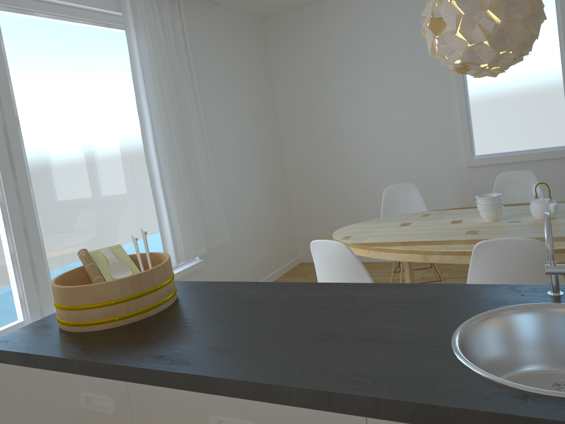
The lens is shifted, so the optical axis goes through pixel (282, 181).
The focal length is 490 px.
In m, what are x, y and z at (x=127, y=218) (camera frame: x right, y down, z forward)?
(-1.10, 0.26, 3.46)

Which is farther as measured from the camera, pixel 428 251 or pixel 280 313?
pixel 428 251

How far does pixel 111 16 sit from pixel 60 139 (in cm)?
101

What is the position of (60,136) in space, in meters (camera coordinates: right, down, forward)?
(-1.38, -0.28, 3.05)

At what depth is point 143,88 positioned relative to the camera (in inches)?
138

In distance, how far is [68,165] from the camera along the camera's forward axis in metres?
3.08

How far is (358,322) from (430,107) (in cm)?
375

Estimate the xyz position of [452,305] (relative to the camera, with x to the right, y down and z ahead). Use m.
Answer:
(0.42, 0.31, 1.21)

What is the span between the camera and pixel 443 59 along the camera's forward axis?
2736 millimetres

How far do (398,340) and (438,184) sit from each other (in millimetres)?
3815

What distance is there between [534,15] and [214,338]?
2302mm

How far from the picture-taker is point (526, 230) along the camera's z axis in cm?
265

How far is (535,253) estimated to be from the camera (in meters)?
1.89

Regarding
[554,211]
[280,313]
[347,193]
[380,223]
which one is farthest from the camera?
[347,193]

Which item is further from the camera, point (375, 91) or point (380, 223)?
point (375, 91)

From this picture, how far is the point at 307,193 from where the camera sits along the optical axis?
5327 millimetres

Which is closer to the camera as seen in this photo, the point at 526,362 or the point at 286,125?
the point at 526,362

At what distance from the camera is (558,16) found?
3986mm

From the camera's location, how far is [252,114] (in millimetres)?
4910

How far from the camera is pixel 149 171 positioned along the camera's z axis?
354 cm

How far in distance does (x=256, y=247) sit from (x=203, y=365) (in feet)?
12.0

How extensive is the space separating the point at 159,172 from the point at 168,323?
226 cm

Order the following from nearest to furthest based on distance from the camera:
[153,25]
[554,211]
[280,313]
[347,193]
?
[280,313], [554,211], [153,25], [347,193]
